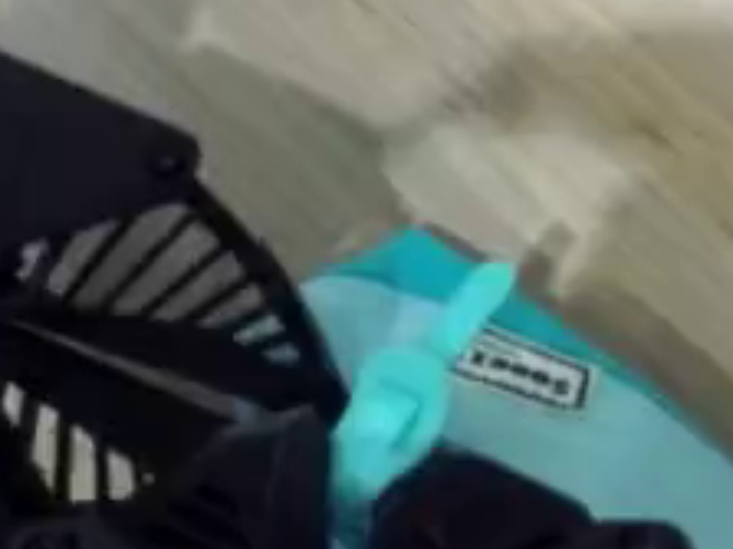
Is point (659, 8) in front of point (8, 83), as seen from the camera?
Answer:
no
